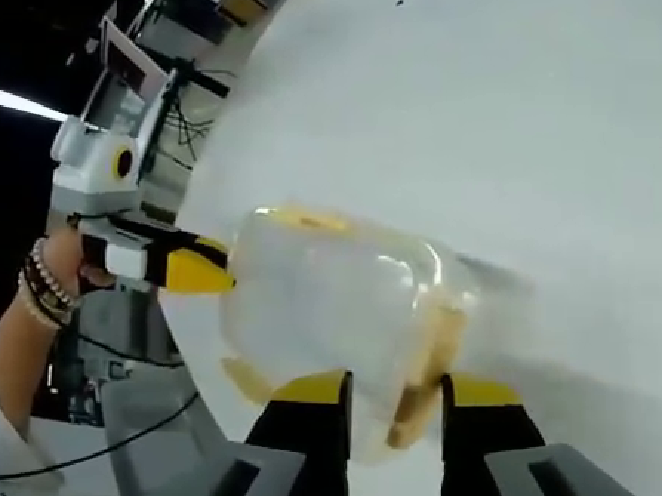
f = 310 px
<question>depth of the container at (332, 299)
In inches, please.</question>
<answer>Around 9.0 in.</answer>
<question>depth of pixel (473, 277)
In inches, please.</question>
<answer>Around 6.8 in.</answer>
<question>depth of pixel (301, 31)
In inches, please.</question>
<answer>Around 18.7 in.</answer>
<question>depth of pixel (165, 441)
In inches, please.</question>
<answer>Around 75.7 in.</answer>
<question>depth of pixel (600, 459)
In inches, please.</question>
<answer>Around 3.5 in.</answer>
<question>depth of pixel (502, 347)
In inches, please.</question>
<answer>Around 5.9 in.</answer>
